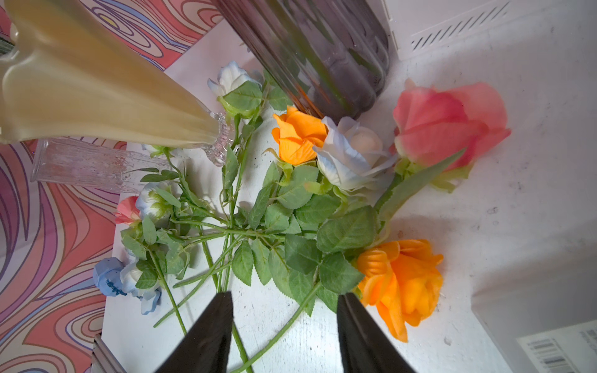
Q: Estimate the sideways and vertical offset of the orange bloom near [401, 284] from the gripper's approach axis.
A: 0.075 m to the right and 0.030 m down.
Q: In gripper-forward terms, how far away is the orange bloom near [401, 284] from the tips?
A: 0.036 m.
